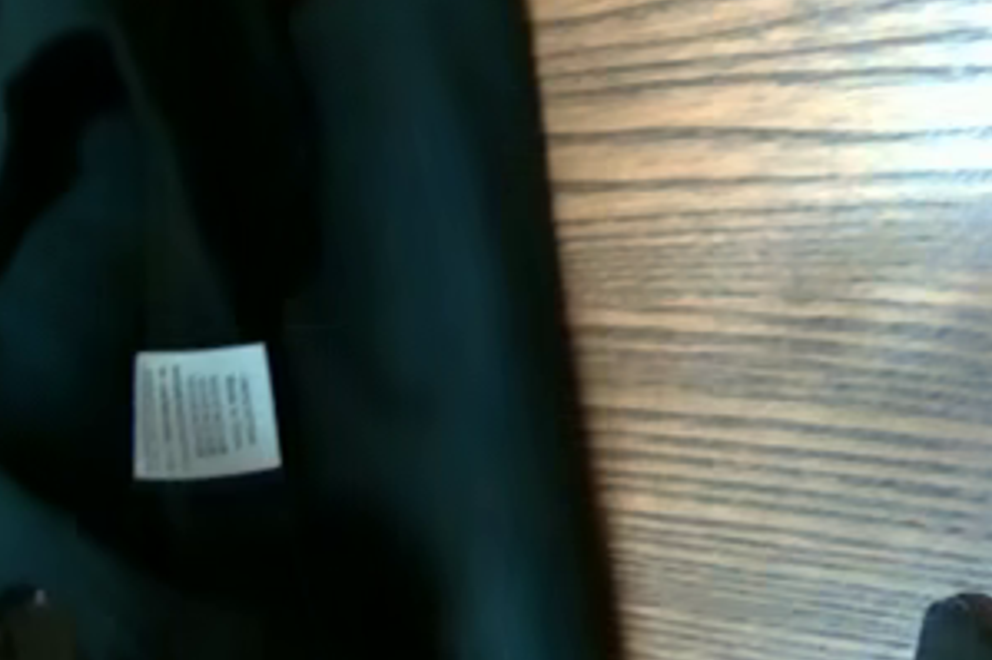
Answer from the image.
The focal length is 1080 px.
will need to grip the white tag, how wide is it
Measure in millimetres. 30 millimeters
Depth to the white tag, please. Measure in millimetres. 236 millimeters
